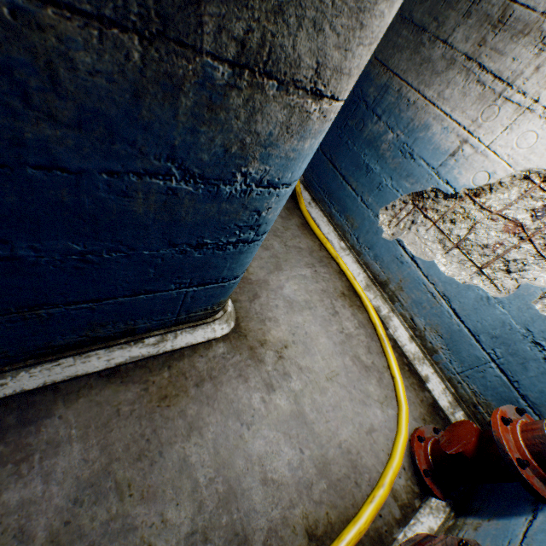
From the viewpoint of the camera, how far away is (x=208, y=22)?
0.57 m

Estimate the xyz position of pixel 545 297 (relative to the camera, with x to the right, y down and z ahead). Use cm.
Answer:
(187, 17, 187)

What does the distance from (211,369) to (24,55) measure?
5.49 ft

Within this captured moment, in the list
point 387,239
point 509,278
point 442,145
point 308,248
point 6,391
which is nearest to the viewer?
point 6,391

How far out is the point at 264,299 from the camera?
7.73ft

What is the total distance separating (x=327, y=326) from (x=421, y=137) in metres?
1.85

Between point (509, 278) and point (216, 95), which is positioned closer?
point (216, 95)

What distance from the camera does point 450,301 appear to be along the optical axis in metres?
2.36

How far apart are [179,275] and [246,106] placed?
0.79 m

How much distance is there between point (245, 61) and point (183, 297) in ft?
3.60

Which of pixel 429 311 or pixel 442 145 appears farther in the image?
pixel 429 311

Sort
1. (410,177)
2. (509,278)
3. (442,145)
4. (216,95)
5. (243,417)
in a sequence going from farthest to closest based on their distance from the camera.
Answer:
(410,177)
(442,145)
(509,278)
(243,417)
(216,95)

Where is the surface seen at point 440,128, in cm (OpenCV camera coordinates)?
(139, -120, 226)

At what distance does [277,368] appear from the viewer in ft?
6.61

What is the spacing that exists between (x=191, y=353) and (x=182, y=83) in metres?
1.57

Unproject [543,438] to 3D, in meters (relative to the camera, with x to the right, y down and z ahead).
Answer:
(1.44, 0.88, 1.46)

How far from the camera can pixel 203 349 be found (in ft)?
6.13

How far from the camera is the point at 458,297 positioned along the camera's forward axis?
7.55 feet

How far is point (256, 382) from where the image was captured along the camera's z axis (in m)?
1.88

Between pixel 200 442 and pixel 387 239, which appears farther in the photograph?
pixel 387 239

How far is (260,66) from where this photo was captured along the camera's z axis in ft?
2.24

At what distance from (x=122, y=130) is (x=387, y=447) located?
2436mm

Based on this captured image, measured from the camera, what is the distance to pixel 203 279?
1390mm
